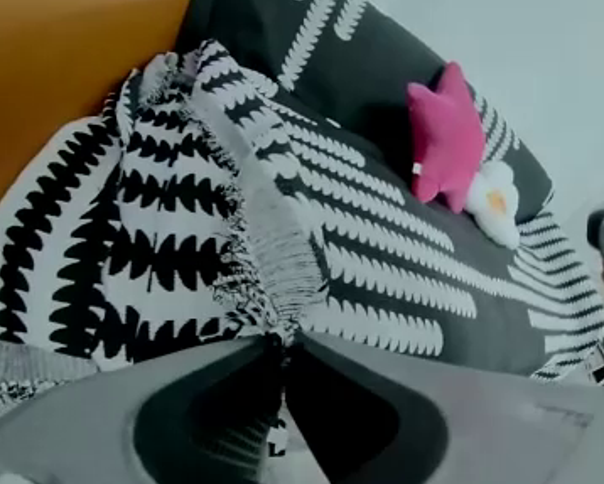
Q1. Where along the depth axis is the spot at (260, 31), counting from the camera?
Options: 16.6 centimeters | 65.6 centimeters | 41.5 centimeters | 26.3 centimeters
A1. 41.5 centimeters

Q2. Looking at this photo, would you say the spot at (186, 22) is nearer to the camera than the spot at (350, 354)?
Options: No | Yes
A2. No

Q3. What is the depth value of the spot at (365, 354)?
Options: 9.0 centimeters | 4.3 centimeters
A3. 9.0 centimeters

